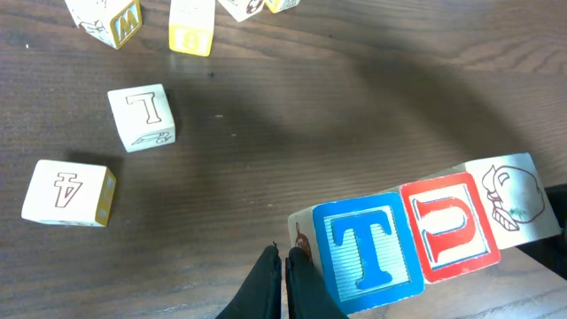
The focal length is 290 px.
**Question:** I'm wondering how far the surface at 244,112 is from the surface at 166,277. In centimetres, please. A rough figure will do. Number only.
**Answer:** 12

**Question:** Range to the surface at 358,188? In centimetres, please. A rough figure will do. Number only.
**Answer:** 24

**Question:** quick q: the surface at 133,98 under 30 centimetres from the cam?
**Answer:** Yes

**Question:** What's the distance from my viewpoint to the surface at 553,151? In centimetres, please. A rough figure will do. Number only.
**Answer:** 35

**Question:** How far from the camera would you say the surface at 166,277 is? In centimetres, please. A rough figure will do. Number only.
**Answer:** 17

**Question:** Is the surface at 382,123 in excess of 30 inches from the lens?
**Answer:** No

